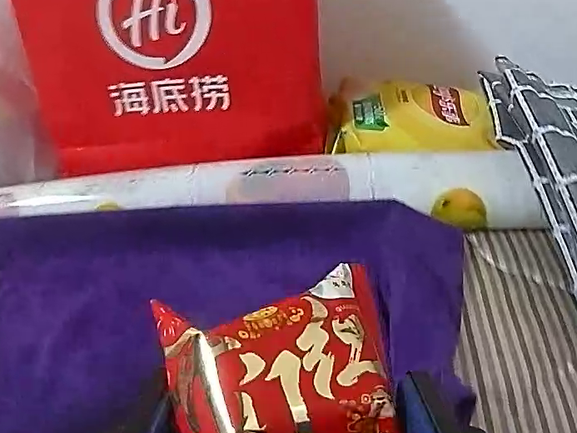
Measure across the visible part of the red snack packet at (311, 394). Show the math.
Real span ≈ 4.7 cm
Edges: (174, 420), (387, 380)
Apparent span = √((387 - 174)² + (420 - 380)²) = 217 px
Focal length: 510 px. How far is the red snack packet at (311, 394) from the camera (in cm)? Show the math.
Depth = focal length · real span / apparent span = 510 · 4.7 / 217 = 11.0 cm
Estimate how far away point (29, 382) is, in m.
0.270
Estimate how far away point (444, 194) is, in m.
0.336
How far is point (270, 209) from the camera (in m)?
0.336
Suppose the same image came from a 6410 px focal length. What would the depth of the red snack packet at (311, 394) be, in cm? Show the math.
Depth = focal length · real span / apparent span = 6410 · 4.7 / 217 = 138.8 cm
